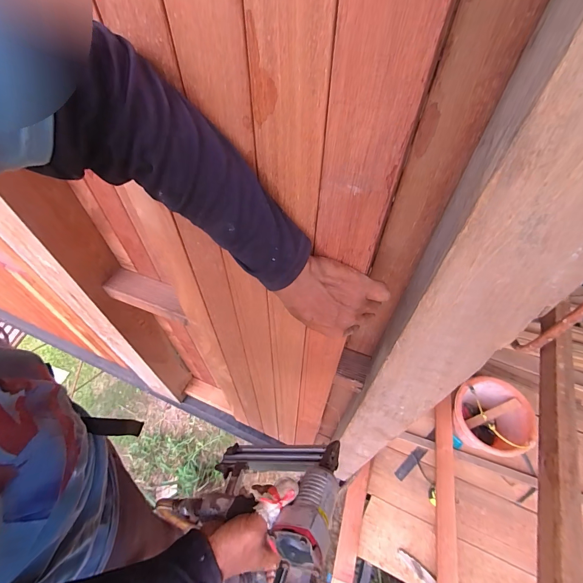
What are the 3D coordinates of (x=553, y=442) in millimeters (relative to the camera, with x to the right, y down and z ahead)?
(566, 326, 681)

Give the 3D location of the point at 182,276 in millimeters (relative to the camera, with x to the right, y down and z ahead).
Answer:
(-188, -26, 547)

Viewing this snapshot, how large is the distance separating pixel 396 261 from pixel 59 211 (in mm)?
615

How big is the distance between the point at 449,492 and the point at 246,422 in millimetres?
772

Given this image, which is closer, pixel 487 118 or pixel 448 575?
pixel 487 118

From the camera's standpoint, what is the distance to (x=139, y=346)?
0.96m

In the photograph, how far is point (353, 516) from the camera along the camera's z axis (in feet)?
3.51

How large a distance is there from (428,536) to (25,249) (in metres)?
1.42

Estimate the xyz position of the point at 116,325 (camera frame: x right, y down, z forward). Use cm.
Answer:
(-46.8, 9.2, 84.5)

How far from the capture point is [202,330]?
69.5 cm

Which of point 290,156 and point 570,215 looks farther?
point 290,156

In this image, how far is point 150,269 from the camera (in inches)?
29.07

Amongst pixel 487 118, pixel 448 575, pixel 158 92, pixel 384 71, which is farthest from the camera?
pixel 448 575

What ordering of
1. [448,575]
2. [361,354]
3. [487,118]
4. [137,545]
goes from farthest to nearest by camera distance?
[448,575] > [361,354] > [137,545] > [487,118]

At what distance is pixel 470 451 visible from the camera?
47.86 inches

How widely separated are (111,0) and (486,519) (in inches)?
61.51

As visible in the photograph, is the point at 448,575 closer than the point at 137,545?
No

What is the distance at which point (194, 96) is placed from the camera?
0.28 metres

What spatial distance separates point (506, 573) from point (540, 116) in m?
1.40

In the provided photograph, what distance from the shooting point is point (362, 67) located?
0.711 feet

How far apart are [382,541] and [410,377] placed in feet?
3.14

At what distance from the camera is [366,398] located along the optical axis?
55.4 centimetres

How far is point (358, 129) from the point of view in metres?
0.25
